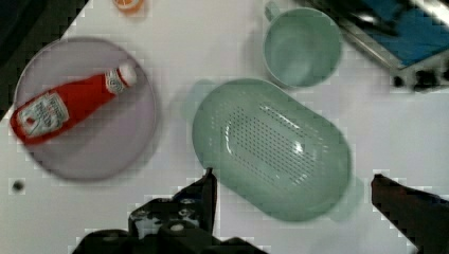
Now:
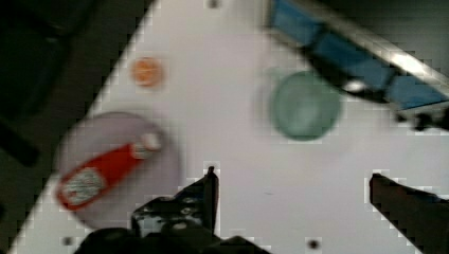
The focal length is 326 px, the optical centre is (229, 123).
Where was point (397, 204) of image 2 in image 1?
on the gripper
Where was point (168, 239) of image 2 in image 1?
on the gripper
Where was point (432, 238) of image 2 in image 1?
on the gripper
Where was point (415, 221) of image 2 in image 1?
on the gripper
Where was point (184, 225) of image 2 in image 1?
on the gripper
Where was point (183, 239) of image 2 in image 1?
on the gripper
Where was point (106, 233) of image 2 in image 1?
on the gripper
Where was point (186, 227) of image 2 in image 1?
on the gripper
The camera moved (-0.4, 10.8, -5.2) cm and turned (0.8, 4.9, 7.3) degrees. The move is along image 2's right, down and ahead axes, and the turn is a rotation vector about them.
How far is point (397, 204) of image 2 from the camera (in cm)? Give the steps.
Same point in image 1: it moves with the camera, so can't triangulate
Depth by eye ≈ 14.6 cm
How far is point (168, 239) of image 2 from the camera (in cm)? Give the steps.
Same point in image 1: it moves with the camera, so can't triangulate
Depth by eye ≈ 9.9 cm
